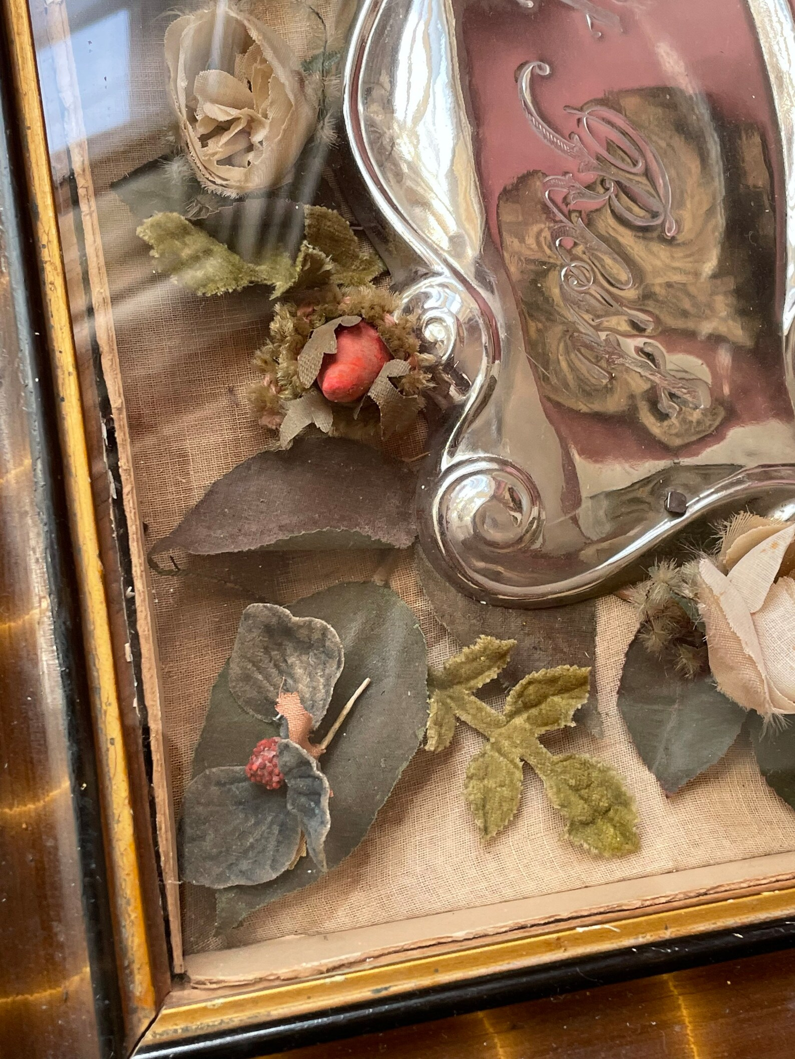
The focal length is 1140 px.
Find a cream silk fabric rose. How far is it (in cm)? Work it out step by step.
Location: (237, 100)
Endpoints: (206, 11), (269, 186)
Apparent size = sqrt((269 - 206)^2 + (186 - 11)^2) = 186 px
Real size: about 3.6 cm
Distance from the camera = focal length * real size / apparent size = 1140 * 3.6 / 186 = 22.1 cm
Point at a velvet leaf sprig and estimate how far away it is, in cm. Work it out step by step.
Location: (521, 744)
Endpoints: (448, 662), (628, 853)
Apparent size = sqrt((628 - 448)^2 + (853 - 662)^2) = 262 px
Real size: about 5.0 cm
Distance from the camera = focal length * real size / apparent size = 1140 * 5.0 / 262 = 21.8 cm
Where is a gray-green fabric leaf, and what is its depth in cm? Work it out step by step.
Location: (362, 729)
Endpoints: (223, 930), (398, 596)
Apparent size = sqrt((398 - 223)^2 + (930 - 596)^2) = 377 px
Real size: about 6.9 cm
Distance from the camera = focal length * real size / apparent size = 1140 * 6.9 / 377 = 20.9 cm
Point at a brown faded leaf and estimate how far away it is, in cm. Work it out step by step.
Location: (303, 503)
Endpoints: (155, 545), (414, 486)
Apparent size = sqrt((414 - 155)^2 + (545 - 486)^2) = 266 px
Real size: about 5.0 cm
Distance from the camera = focal length * real size / apparent size = 1140 * 5.0 / 266 = 21.4 cm
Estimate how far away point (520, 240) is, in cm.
23.5
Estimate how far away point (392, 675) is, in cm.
21.1
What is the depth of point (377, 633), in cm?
21.2
